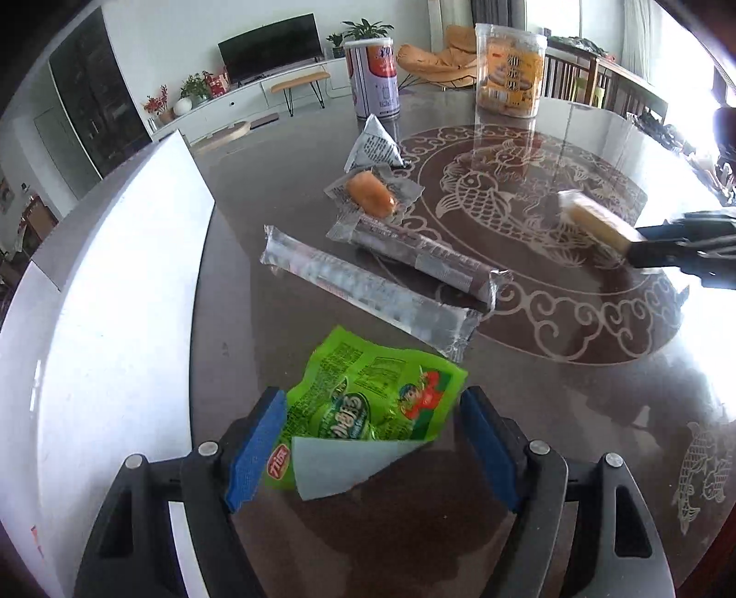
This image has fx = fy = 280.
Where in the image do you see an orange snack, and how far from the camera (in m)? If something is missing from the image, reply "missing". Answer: <370, 196>, 0.197 m
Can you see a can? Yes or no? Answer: Yes.
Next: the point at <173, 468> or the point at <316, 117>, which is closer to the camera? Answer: The point at <173, 468> is closer.
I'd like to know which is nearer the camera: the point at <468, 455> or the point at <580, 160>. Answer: The point at <468, 455> is closest.
